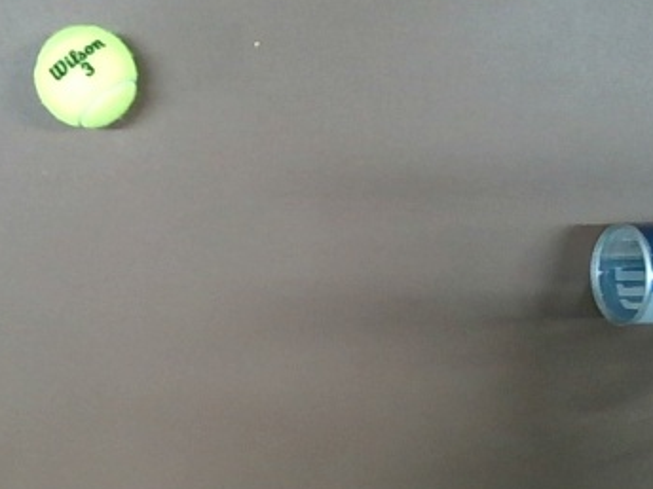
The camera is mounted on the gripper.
**Which image half, left or right, should the arm drop a lid in so it shares a side with the ball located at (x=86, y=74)?**
left

**From the viewpoint of someone looking out from the camera, is the ball on their left or right?**
left

